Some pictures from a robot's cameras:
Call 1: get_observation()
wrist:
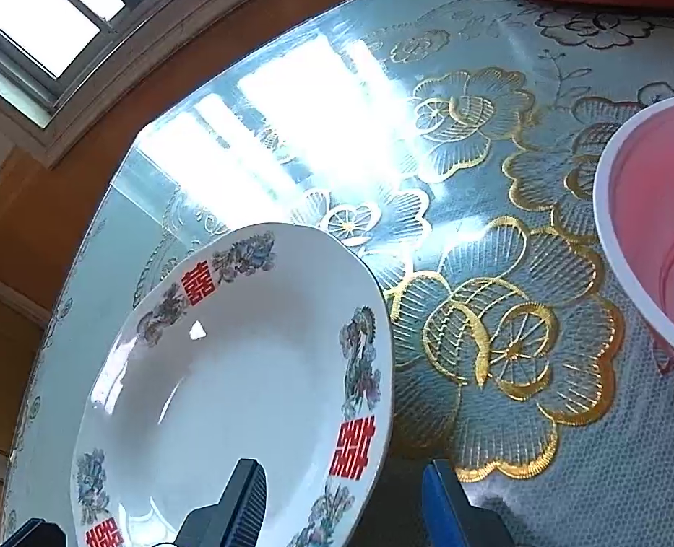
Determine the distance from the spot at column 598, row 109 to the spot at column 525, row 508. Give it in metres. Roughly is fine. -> 0.21
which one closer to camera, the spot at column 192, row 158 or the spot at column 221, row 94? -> spot at column 192, row 158
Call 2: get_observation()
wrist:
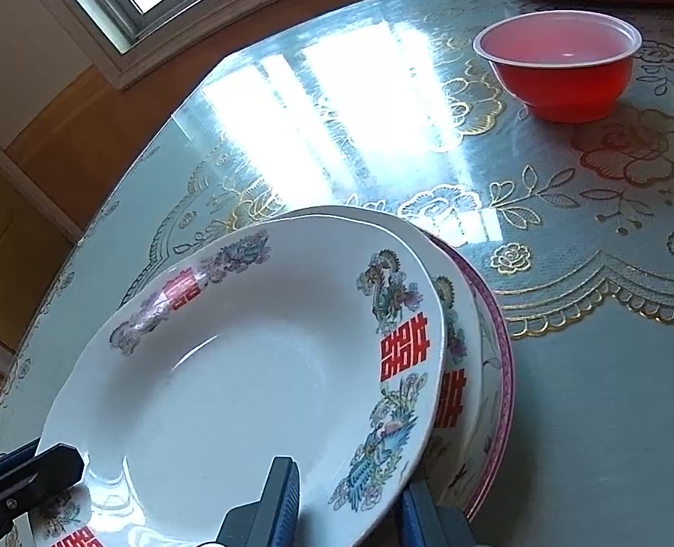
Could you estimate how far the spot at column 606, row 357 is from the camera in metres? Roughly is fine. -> 0.16
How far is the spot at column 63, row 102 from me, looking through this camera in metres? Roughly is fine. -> 1.75
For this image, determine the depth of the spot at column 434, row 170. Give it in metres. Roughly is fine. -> 0.29
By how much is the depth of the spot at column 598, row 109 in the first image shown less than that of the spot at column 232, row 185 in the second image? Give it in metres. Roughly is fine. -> 0.20
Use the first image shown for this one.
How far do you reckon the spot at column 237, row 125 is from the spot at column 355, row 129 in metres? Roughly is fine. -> 0.18
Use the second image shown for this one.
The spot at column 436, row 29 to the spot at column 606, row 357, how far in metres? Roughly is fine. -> 0.46
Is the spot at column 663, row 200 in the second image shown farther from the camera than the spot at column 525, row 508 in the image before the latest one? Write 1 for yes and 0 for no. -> 1
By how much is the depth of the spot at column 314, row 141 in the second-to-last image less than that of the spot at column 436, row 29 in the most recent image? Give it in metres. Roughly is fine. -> 0.14
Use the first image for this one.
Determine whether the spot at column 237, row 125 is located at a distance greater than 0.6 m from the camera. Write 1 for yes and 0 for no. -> 0
